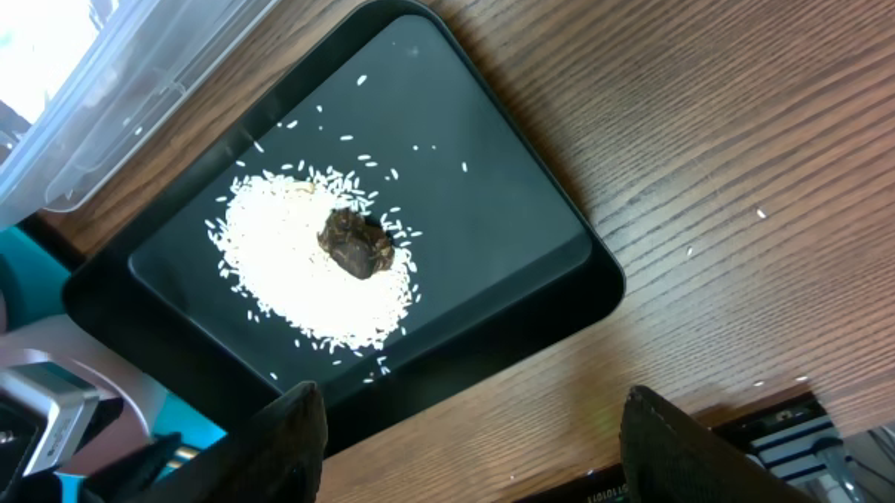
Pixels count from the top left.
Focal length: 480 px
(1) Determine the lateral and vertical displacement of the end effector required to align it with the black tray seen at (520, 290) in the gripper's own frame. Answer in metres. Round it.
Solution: right 0.03 meters, down 0.08 meters
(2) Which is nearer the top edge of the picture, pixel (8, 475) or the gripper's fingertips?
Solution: the gripper's fingertips
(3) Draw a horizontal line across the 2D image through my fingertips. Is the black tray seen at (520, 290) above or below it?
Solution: above
